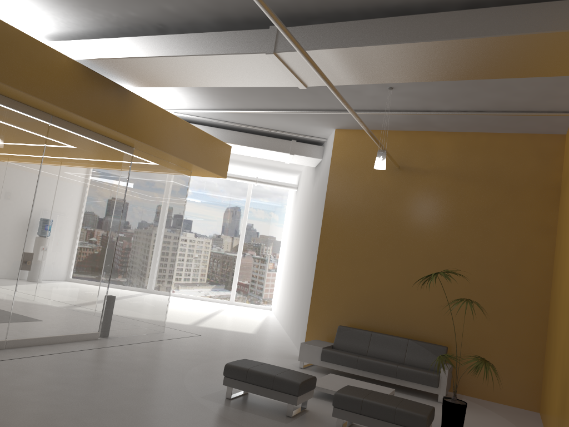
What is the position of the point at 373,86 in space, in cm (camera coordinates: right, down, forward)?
(132, -189, 735)

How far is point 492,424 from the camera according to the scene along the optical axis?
6602 mm

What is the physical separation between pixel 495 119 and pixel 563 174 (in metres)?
1.37

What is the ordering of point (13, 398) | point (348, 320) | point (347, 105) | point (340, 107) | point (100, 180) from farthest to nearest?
point (348, 320), point (340, 107), point (100, 180), point (347, 105), point (13, 398)

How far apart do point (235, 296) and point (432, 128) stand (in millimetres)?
10502

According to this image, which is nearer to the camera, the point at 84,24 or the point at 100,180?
the point at 84,24

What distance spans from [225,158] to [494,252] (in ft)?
18.0

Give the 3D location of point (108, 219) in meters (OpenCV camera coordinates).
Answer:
(-2.92, 0.10, 8.17)

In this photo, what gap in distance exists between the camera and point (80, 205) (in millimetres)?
7624

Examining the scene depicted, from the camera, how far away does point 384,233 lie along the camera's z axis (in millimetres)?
9125

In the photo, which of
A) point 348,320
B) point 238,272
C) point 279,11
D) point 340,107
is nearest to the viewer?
point 279,11

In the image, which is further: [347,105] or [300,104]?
[300,104]

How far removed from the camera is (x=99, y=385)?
5712mm

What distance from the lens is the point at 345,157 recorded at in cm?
967

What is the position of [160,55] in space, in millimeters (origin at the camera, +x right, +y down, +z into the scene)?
(-1557, -1990, 6204)

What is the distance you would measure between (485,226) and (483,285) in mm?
1002

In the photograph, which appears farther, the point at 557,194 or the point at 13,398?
the point at 557,194

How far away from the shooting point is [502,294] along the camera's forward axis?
322 inches

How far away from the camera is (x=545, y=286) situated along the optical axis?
26.0ft

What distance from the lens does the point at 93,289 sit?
26.3 feet

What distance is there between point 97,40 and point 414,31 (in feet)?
14.0

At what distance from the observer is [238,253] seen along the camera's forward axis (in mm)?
17429

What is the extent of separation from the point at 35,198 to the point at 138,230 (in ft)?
7.19
